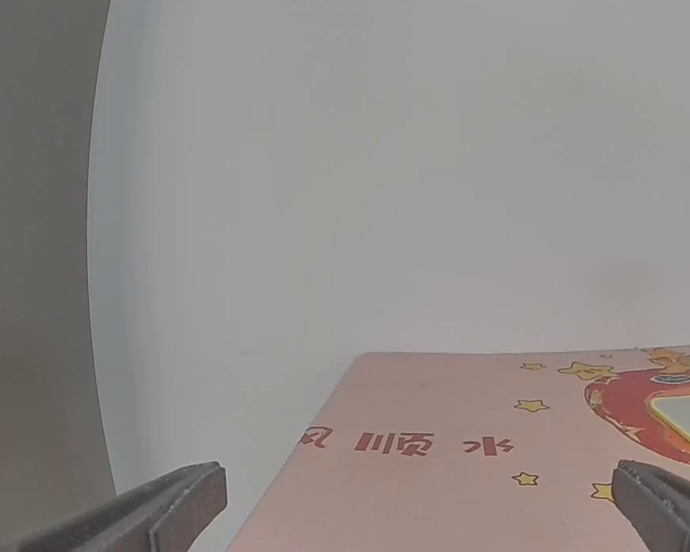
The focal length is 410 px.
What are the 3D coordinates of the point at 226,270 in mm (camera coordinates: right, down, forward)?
(-206, -10, 719)

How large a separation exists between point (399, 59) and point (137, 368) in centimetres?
73.6

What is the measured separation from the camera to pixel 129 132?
2.436ft

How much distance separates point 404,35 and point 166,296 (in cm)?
62.4

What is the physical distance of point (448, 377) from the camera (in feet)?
1.76

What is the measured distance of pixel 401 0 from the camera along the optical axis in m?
0.64

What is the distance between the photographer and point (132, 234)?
0.75m

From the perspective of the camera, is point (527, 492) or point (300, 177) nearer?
point (527, 492)

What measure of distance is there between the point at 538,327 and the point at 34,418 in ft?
2.45

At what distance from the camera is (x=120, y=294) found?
29.95 inches

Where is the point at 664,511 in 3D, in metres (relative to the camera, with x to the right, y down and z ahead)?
(0.065, 0.050, 0.064)

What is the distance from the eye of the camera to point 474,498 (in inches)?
10.12

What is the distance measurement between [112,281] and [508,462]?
754mm

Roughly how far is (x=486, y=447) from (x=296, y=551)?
190mm

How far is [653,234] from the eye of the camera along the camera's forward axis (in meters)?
0.59

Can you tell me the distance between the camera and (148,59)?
73.1 centimetres

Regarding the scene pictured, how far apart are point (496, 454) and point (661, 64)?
74.0cm

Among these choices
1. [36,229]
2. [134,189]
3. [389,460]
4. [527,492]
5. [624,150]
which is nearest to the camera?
[527,492]

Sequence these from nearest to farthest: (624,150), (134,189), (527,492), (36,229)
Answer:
(527,492) < (36,229) < (624,150) < (134,189)

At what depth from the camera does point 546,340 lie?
0.63 m

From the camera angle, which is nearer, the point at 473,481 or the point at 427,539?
the point at 427,539

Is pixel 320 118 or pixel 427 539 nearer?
pixel 427 539

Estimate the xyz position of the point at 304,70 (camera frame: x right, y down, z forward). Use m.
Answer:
(-0.076, -0.353, 0.679)
